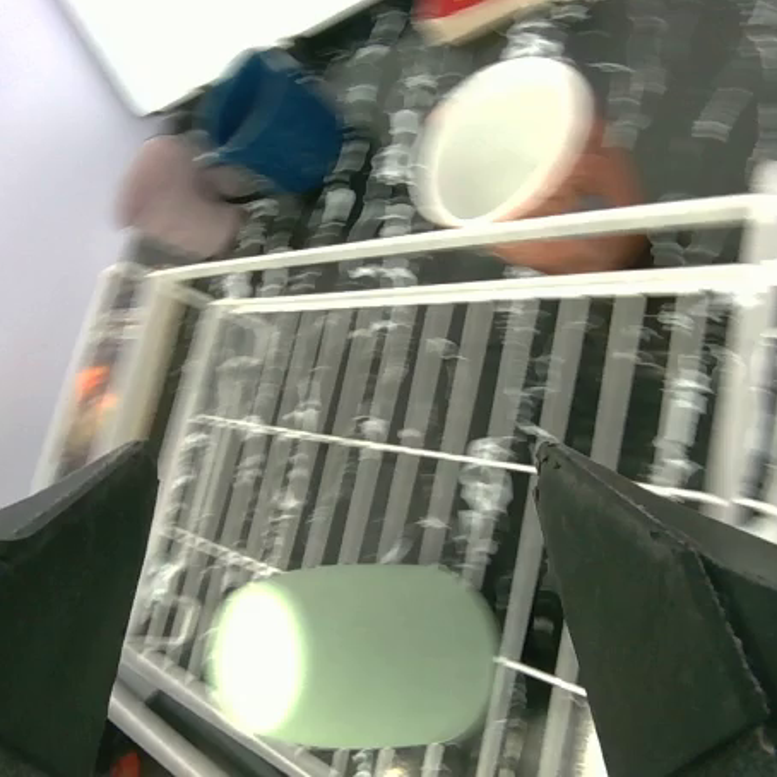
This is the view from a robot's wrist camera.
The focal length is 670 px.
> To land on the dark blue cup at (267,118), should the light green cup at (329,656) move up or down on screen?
up
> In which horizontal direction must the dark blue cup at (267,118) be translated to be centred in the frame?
right
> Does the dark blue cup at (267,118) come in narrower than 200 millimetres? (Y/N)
Y
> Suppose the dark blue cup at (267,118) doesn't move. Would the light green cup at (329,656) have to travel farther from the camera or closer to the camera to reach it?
farther
